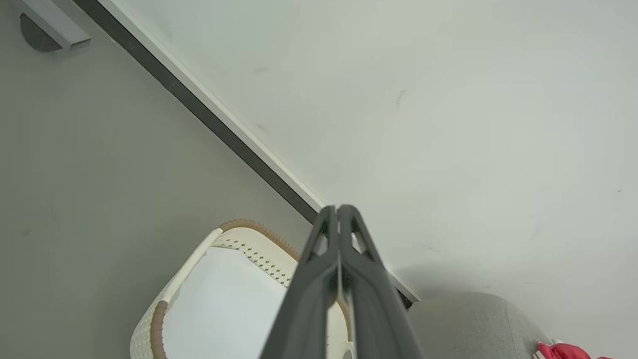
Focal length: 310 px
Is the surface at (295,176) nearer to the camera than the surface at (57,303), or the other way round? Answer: surface at (57,303)
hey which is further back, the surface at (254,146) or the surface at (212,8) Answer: surface at (254,146)
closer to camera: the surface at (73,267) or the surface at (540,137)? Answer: surface at (73,267)
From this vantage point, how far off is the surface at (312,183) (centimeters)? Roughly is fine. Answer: 73
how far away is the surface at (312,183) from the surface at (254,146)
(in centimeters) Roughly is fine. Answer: 16
